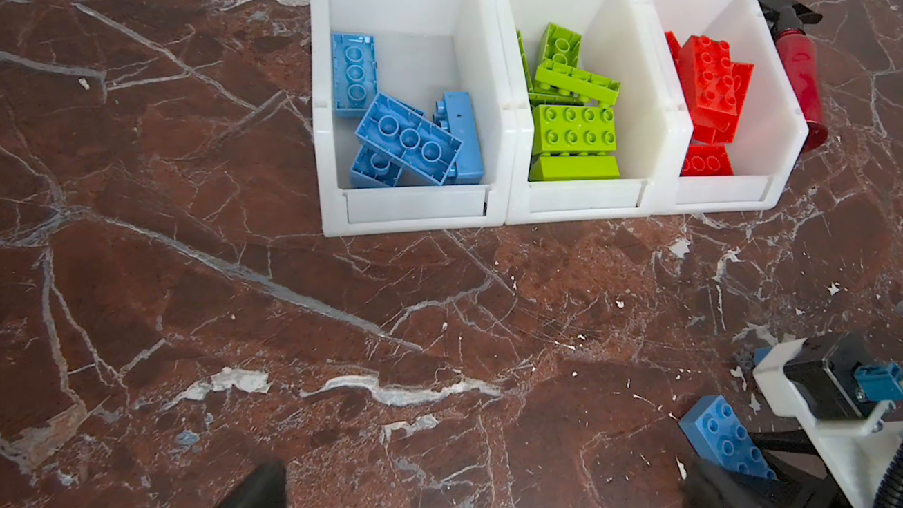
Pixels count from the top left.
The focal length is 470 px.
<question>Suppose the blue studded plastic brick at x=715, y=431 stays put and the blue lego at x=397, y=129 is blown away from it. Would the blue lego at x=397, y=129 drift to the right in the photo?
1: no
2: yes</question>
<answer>1</answer>
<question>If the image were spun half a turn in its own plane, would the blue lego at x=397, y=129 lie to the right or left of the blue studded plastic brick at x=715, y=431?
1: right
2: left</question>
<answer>1</answer>
